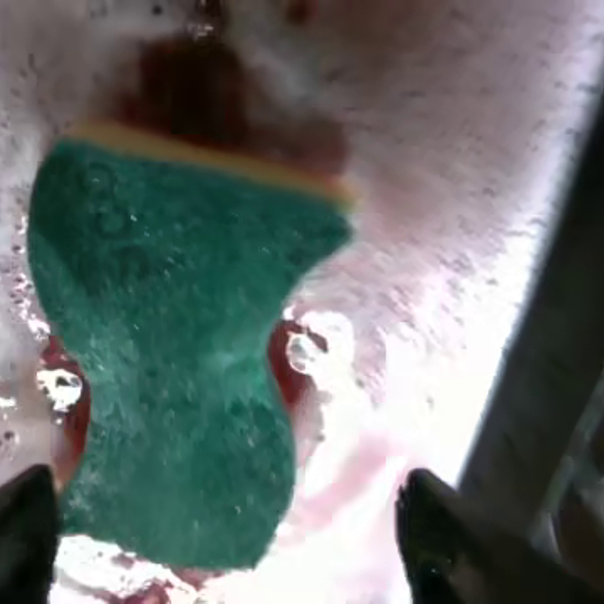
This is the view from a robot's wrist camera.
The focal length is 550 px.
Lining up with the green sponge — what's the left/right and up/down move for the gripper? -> left: 0.9 cm and up: 3.6 cm
